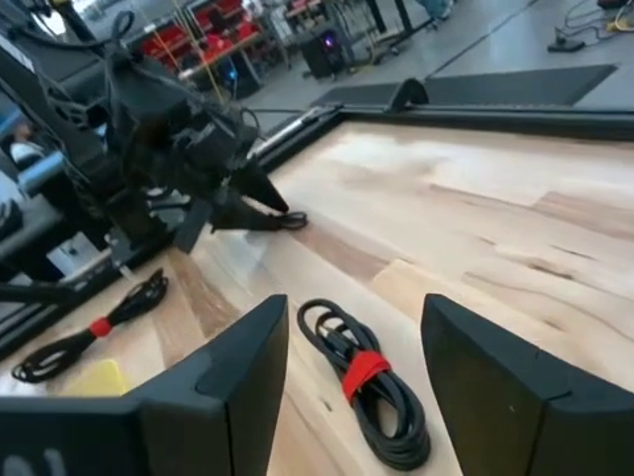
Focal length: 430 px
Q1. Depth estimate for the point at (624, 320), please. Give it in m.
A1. Roughly 0.234 m.

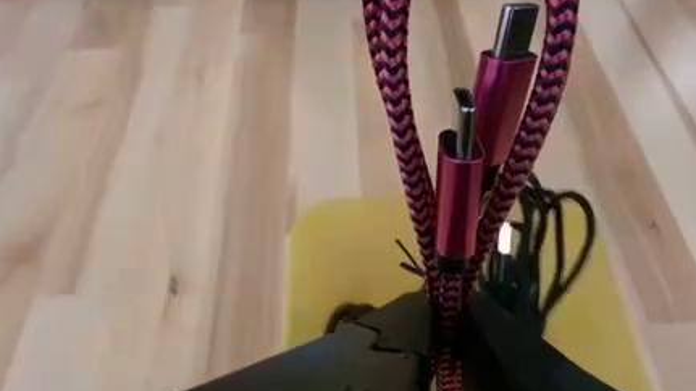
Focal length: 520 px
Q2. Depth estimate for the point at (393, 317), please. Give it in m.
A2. Roughly 0.089 m.

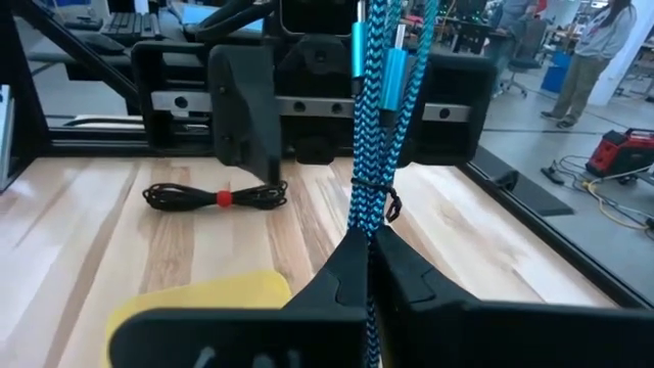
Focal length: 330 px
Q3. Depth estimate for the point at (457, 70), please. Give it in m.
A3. Roughly 0.182 m.

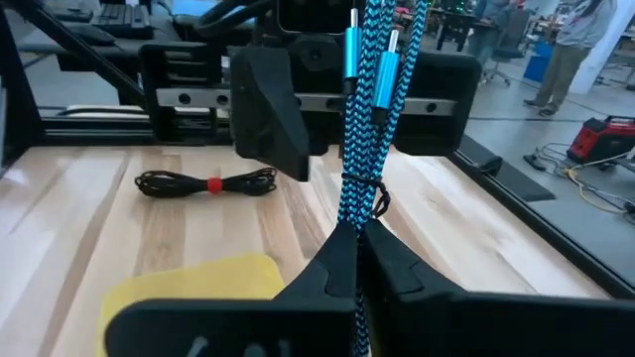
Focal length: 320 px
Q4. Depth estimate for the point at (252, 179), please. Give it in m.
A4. Roughly 0.491 m.

